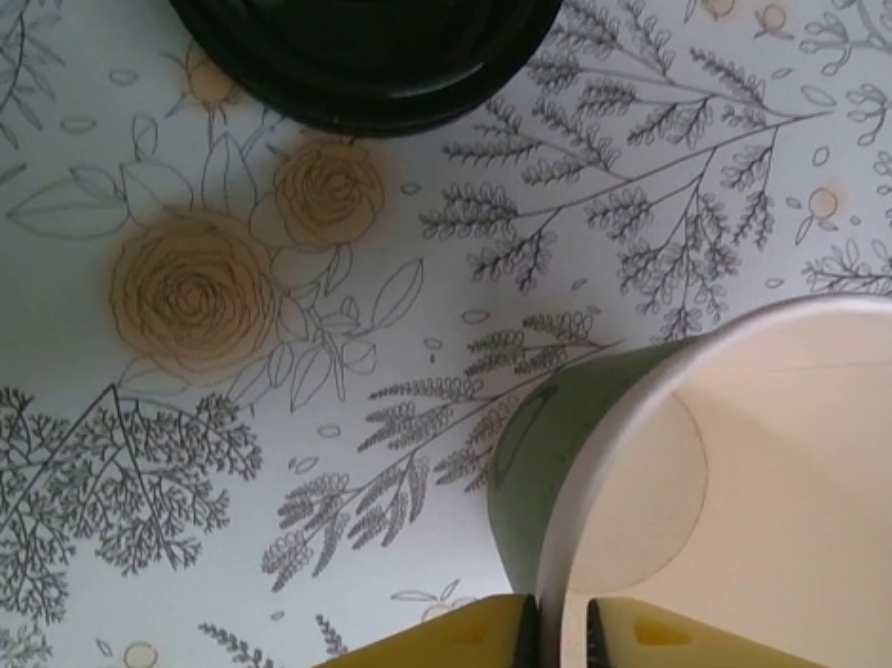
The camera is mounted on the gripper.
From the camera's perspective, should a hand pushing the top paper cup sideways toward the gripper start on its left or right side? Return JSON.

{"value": "right"}

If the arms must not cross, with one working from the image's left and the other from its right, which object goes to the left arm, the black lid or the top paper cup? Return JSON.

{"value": "the black lid"}

